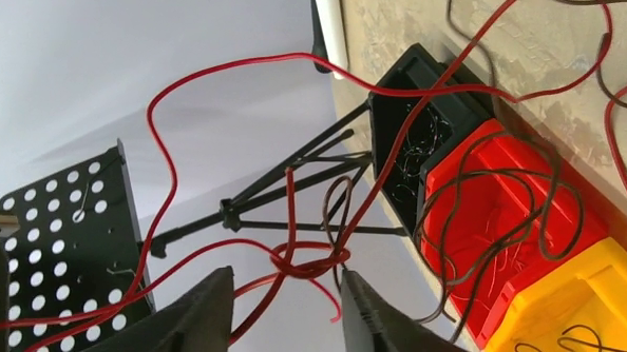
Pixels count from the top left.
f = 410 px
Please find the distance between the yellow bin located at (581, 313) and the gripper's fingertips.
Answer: about 31.5 centimetres
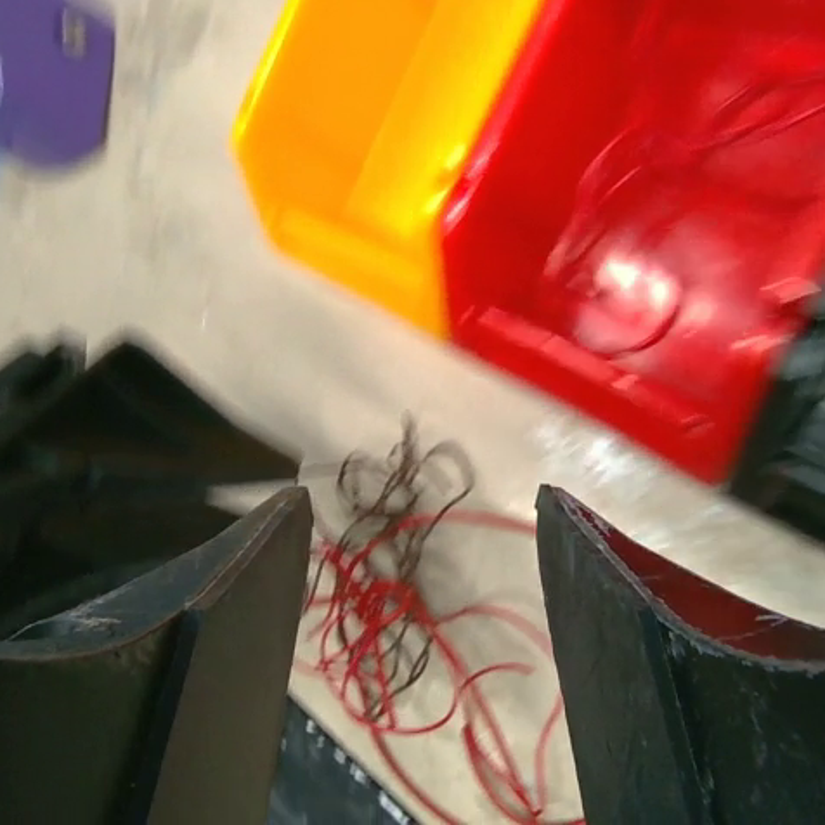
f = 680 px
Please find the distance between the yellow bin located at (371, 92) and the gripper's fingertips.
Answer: about 26.1 centimetres
